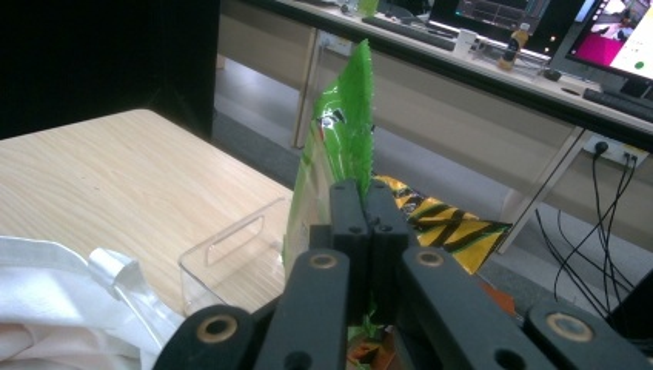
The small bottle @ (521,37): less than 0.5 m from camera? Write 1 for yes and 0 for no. 0
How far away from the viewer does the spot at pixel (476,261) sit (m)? 0.23 m.
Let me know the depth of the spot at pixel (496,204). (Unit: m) 1.93 m.
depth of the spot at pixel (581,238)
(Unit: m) 1.73 m.
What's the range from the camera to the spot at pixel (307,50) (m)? 1.63 m.
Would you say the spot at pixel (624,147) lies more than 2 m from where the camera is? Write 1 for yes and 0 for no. 0
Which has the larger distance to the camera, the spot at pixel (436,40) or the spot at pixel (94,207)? The spot at pixel (436,40).
